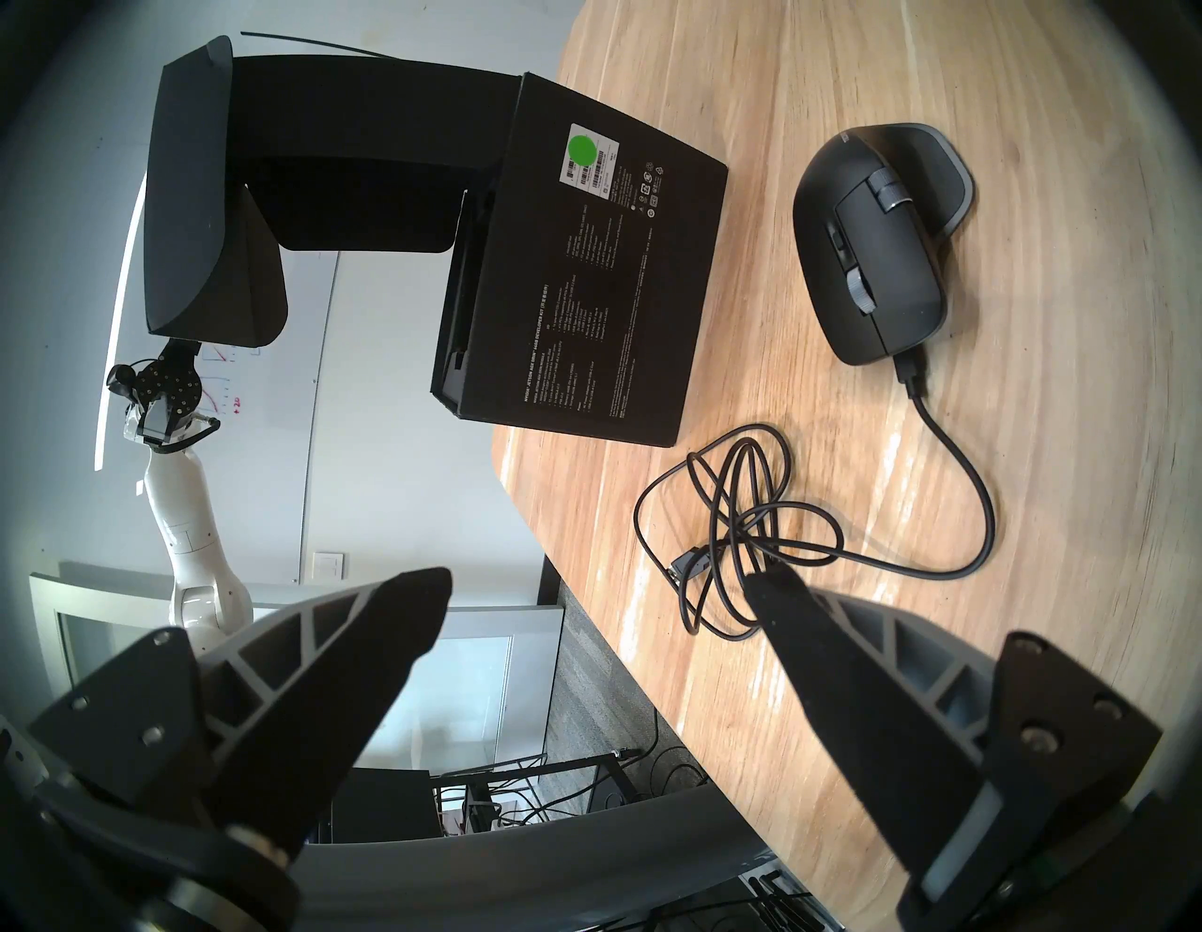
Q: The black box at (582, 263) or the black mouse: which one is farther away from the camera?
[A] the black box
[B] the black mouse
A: A
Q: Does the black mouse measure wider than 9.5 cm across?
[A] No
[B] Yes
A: A
